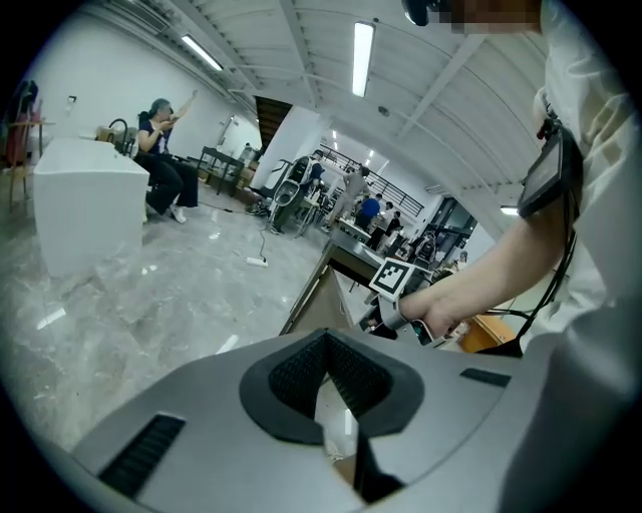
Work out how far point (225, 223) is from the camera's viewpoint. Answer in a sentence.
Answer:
The camera depth at point (225, 223) is 1.88 m.
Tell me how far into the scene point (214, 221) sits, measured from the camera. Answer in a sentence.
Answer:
Point (214, 221) is at a depth of 1.75 m.
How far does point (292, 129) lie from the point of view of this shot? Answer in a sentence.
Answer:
As far as I can tell, point (292, 129) is 2.86 m from the camera.
